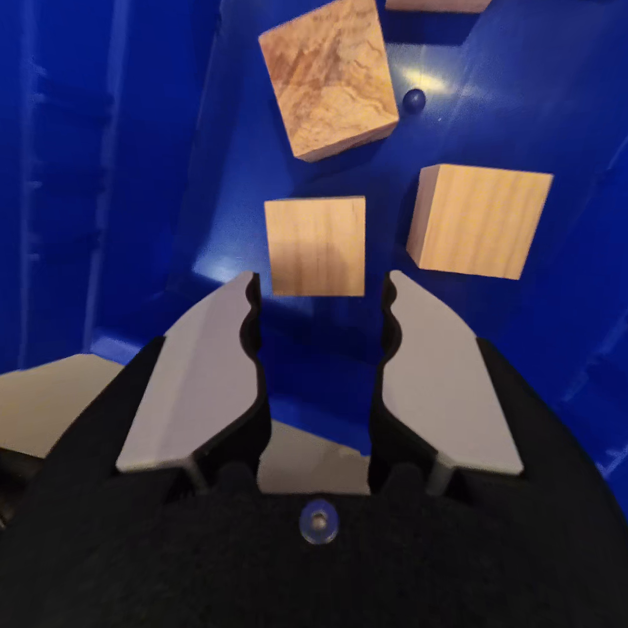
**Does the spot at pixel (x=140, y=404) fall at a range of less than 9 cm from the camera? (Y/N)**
Y

